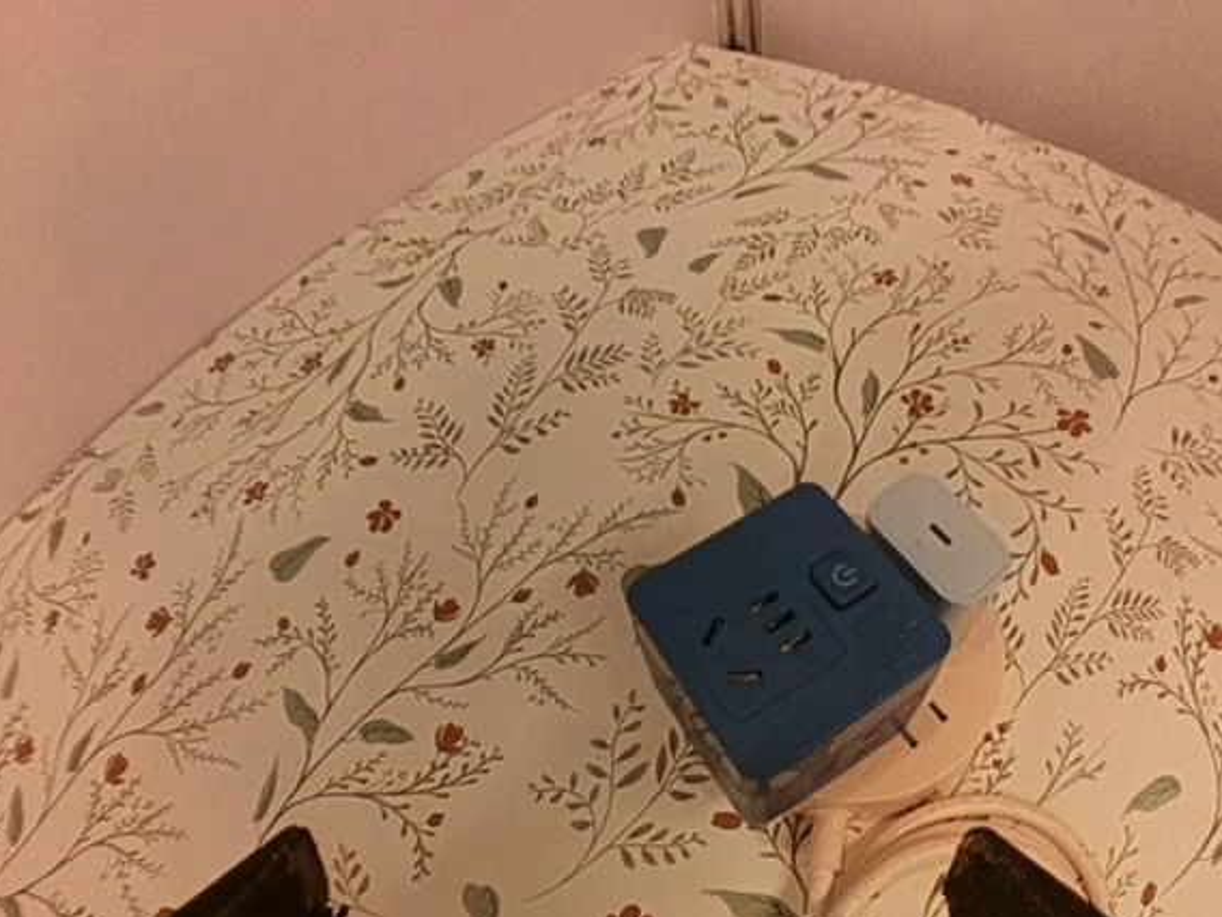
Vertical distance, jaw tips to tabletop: 0.138 m
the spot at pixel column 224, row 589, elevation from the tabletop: 0.000 m
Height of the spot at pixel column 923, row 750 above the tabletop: 0.029 m
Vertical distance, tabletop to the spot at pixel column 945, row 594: 0.072 m
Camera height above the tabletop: 0.243 m
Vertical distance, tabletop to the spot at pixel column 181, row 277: 0.048 m
